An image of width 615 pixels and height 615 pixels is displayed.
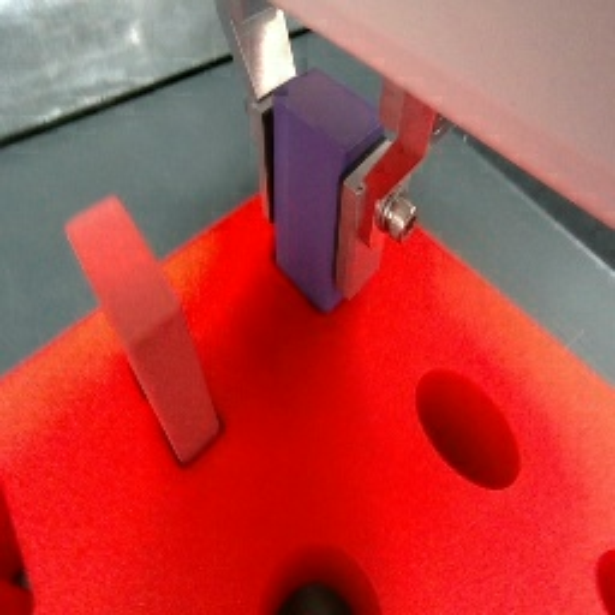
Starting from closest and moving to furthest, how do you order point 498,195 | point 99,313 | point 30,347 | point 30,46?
point 99,313 → point 30,347 → point 498,195 → point 30,46

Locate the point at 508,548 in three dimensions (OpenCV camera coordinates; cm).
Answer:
(6.1, 5.4, 11.0)

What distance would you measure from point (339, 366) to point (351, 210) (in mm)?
43

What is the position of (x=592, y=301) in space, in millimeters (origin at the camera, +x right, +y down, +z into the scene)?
(168, -3, 214)

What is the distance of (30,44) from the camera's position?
0.290m

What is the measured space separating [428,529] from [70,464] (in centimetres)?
11.6

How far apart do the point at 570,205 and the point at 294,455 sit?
0.723 ft

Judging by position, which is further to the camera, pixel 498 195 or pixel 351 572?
pixel 498 195

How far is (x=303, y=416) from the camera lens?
13.1 cm

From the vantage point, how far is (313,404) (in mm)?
133

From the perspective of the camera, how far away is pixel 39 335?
0.683 feet

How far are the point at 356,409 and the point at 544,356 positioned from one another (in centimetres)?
7.4

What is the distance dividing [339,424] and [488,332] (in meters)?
0.066

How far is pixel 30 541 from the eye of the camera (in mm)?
112

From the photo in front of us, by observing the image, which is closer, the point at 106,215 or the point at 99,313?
the point at 106,215

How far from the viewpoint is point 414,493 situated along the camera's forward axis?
0.387ft

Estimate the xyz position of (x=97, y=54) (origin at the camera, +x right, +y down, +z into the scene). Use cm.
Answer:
(-16.8, -15.7, 30.6)

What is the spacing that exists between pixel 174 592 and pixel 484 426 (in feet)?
0.370

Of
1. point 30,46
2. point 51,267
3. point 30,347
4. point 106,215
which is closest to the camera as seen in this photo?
point 106,215

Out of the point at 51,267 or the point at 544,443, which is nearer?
the point at 544,443

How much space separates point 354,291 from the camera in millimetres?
147

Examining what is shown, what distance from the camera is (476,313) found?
0.492 ft

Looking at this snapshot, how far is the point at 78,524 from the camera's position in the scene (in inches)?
4.50
